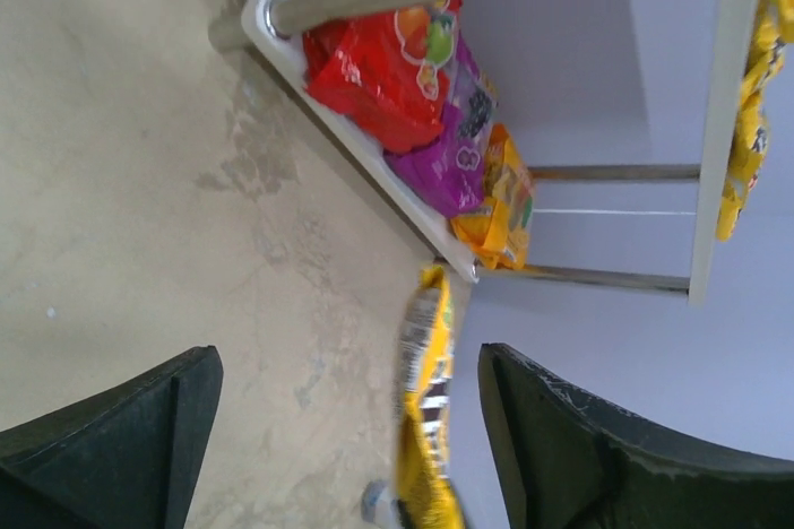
Robot, how far forward along the tool axis is the yellow candy bag at <490, 228> from your fingertips? I need it in inches. Around 13.4 in to go.
The yellow packet at <423, 490> sits on which side of the fingers, left or right? I'm going with right.
Where does the yellow candy bag at <490, 228> sit, left or right, with respect to the gripper? That's right.
